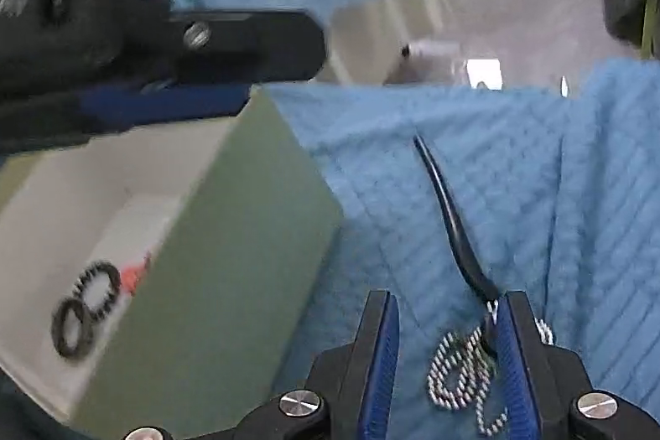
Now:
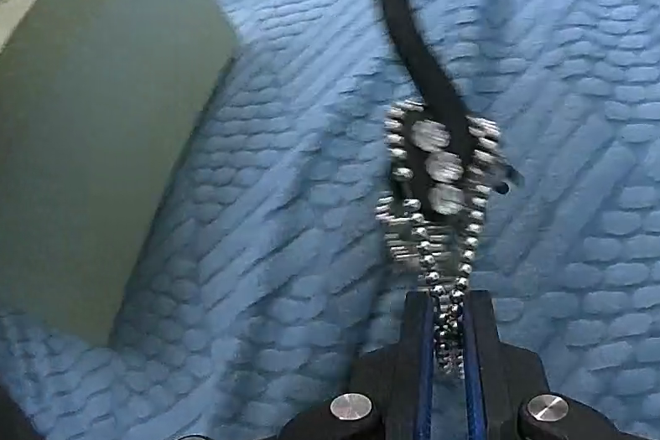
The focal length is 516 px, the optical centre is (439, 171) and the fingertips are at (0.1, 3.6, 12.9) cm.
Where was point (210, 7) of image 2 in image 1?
[311, 169]
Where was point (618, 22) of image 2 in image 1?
out of view
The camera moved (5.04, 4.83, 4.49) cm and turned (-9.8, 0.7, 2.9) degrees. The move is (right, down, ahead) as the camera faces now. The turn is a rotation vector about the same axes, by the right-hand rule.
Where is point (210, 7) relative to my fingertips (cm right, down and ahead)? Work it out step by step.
In image 1: (311, 169)
Lens distortion: too large to triangulate
Depth: about 22.3 cm
Right of the camera: about -11.1 cm
Down from the camera: about -8.0 cm
Offset = (right, down, depth) - fingertips = (-11.1, -8.0, 22.3) - (0.1, 3.6, 12.9) = (-11.2, -11.6, 9.4) cm
Would the fingertips close on that exact spot? no
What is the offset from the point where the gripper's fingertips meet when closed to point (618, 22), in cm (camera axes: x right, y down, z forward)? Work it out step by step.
In image 1: out of view, so can't triangulate
Depth: about 20.1 cm
Right of the camera: about 7.5 cm
Down from the camera: about -6.3 cm
Offset = (right, down, depth) - fingertips = (7.5, -6.3, 20.1) - (0.1, 3.6, 12.9) = (7.4, -9.9, 7.2) cm
Would the fingertips close on that exact spot? no
